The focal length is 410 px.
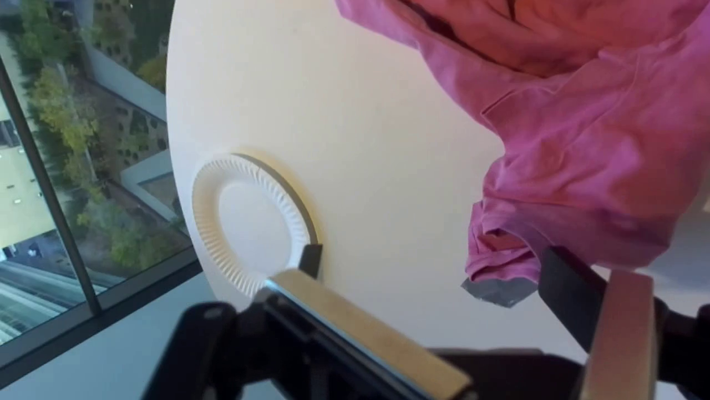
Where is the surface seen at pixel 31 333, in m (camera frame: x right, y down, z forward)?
(-1.257, 0.508, 1.576)

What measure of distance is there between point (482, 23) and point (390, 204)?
0.202 metres

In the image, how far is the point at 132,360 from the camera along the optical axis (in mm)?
1346

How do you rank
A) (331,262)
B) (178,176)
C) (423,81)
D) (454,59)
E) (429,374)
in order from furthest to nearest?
(178,176) > (331,262) > (423,81) > (454,59) > (429,374)

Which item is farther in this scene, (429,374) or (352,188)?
(352,188)

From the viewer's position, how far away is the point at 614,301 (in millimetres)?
114

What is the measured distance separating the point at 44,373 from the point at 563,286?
1.709 meters

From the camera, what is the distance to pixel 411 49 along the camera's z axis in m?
0.349

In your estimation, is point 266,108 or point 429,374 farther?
point 266,108

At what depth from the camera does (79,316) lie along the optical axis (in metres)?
1.646

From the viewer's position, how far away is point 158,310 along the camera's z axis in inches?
63.60

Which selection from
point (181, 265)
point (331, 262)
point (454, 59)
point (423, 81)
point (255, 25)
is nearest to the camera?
point (454, 59)

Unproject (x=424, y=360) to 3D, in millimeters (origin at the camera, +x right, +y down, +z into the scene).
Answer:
(13, 31, 81)

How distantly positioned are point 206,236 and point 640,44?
22.70 inches

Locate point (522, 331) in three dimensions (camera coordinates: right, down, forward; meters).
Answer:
(0.161, 0.126, 0.396)

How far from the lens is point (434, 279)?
0.435m

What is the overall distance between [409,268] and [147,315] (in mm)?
1483

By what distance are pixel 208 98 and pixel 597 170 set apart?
18.29 inches

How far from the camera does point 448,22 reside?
291 mm

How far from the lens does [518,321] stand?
15.53 inches

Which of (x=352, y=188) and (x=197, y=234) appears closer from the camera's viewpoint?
(x=352, y=188)

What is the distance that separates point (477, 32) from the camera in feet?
0.928

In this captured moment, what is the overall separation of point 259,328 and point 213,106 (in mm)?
478
